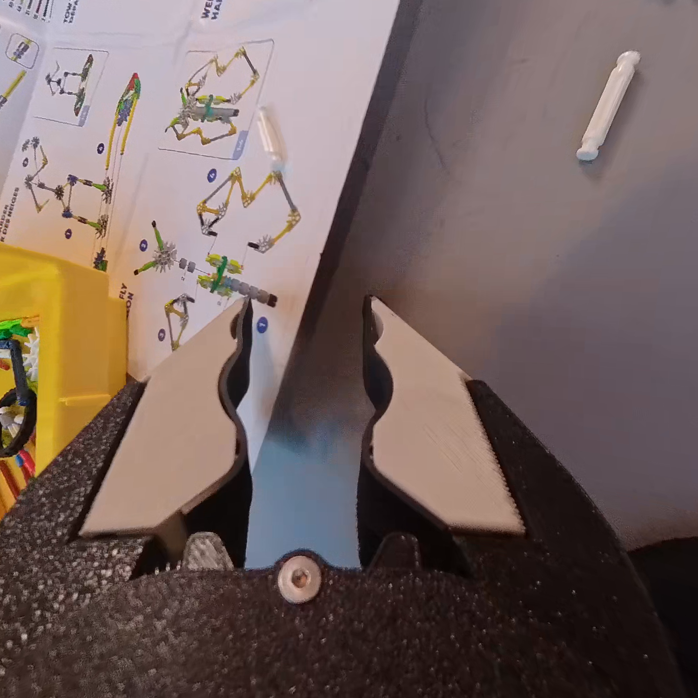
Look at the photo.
| point (346, 58) vs the instruction sheet @ (164, 89) farther | The instruction sheet @ (164, 89) |
| distance the instruction sheet @ (164, 89) to the grey counter @ (541, 282) | 0.225 meters |
| closest to lens, point (74, 50) or the grey counter @ (541, 282) | The grey counter @ (541, 282) |
| point-to-point distance the white rod @ (607, 104)–point (167, 432) | 0.168 meters |
| distance from camera to point (473, 462) | 0.077 meters |
| farther from viewpoint point (22, 416) vs the white rod @ (607, 104) | Point (22, 416) |
| depth to point (167, 432) | 0.077 meters |
